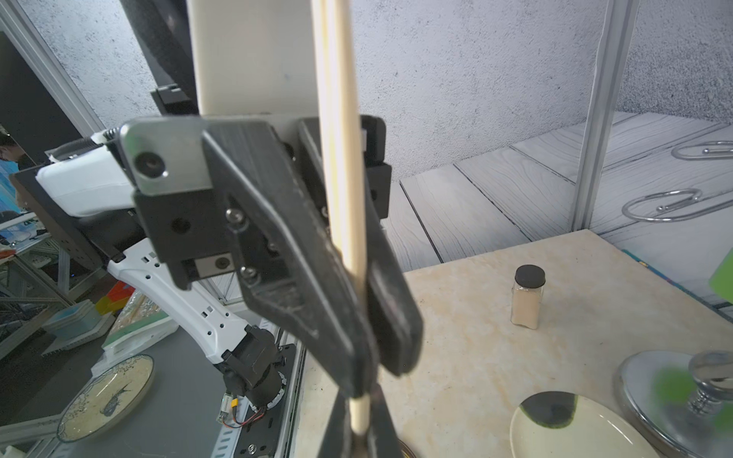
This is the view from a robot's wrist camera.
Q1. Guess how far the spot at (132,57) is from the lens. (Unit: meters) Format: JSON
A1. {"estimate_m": 0.467}

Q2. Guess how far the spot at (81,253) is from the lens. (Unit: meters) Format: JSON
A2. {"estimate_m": 0.296}

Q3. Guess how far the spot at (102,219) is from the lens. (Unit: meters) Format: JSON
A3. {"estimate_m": 0.301}

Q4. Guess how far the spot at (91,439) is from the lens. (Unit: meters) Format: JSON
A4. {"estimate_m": 0.505}

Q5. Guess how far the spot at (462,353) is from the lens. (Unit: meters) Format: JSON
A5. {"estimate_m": 0.457}

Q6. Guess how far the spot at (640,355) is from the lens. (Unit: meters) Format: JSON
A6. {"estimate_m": 0.367}

